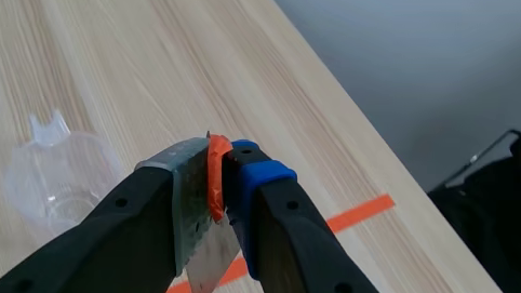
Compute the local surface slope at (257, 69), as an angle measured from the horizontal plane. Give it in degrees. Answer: 0
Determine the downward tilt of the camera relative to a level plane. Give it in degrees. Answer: 49
